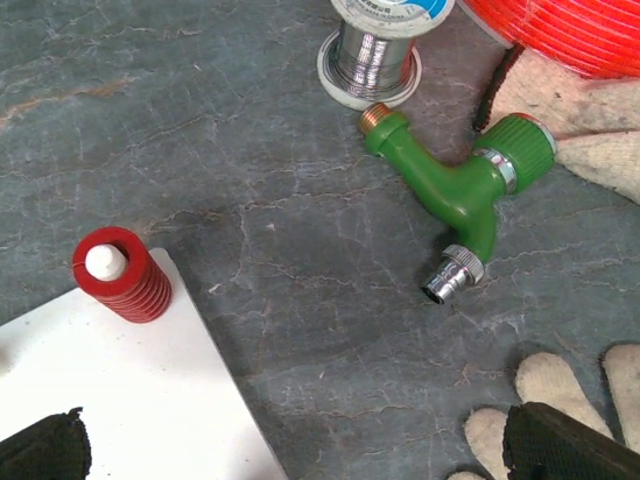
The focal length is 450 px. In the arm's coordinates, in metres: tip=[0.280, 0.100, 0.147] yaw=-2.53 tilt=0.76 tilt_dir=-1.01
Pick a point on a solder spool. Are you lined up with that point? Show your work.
Solder spool: pixel (368, 63)
Where the gripper would land if lowered straight down: (273, 421)
Offset right in the picture ≈ 0.051 m
Offset up in the picture ≈ 0.190 m
Picture right, in the arm's axes = (cos(yaw), sin(yaw)) = (cos(-2.53), sin(-2.53)) = (-0.819, -0.574)
Picture up, in the arm's axes = (-sin(yaw), cos(yaw)) = (0.574, -0.819)
Move = offset right × picture right + offset up × picture up = 0.051 × (-0.819, -0.574) + 0.190 × (0.574, -0.819) = (0.067, -0.185) m
Goal = tip + move = (0.280, 0.100) + (0.067, -0.185) = (0.347, -0.085) m
Length of the move = √(0.067² + (-0.185)²) = 0.197 m
Lined up (within 0.02 m)? 0.197 ≥ 0.02, so no
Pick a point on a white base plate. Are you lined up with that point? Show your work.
White base plate: pixel (177, 439)
Where the gripper would land if lowered straight down: (273, 421)
Offset right in the picture ≈ -0.045 m
Offset up in the picture ≈ -0.008 m
Picture right, in the arm's axes = (cos(yaw), sin(yaw)) = (cos(-2.53), sin(-2.53)) = (-0.819, -0.574)
Picture up, in the arm's axes = (-sin(yaw), cos(yaw)) = (0.574, -0.819)
Move = offset right × picture right + offset up × picture up = -0.045 × (-0.819, -0.574) + (-0.008) × (0.574, -0.819) = (0.032, 0.032) m
Goal = tip + move = (0.280, 0.100) + (0.032, 0.032) = (0.312, 0.132) m
Length of the move = √(0.032² + 0.032²) = 0.045 m
Lined up (within 0.02 m)? 0.045 ≥ 0.02, so no
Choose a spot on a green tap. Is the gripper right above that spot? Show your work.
Green tap: pixel (517, 152)
Where the gripper would land if lowered straight down: (273, 421)
Offset right in the picture ≈ 0.123 m
Offset up in the picture ≈ 0.132 m
Picture right, in the arm's axes = (cos(yaw), sin(yaw)) = (cos(-2.53), sin(-2.53)) = (-0.819, -0.574)
Picture up, in the arm's axes = (-sin(yaw), cos(yaw)) = (0.574, -0.819)
Move = offset right × picture right + offset up × picture up = 0.123 × (-0.819, -0.574) + 0.132 × (0.574, -0.819) = (-0.025, -0.179) m
Goal = tip + move = (0.280, 0.100) + (-0.025, -0.179) = (0.255, -0.079) m
Length of the move = √((-0.025)² + (-0.179)²) = 0.181 m
Lined up (within 0.02 m)? 0.181 ≥ 0.02, so no
